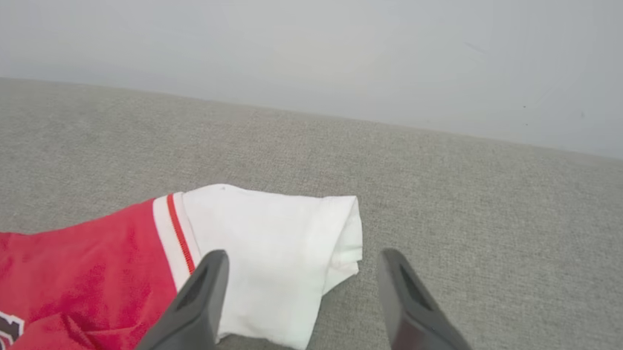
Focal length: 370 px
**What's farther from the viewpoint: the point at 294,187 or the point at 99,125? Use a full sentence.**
Of the point at 294,187 and the point at 99,125, the more distant from the viewpoint is the point at 99,125.

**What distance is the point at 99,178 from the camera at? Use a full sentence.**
The point at 99,178 has a depth from the camera of 0.277 m.

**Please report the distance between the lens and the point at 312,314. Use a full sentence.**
The picture puts the point at 312,314 at a depth of 0.175 m.

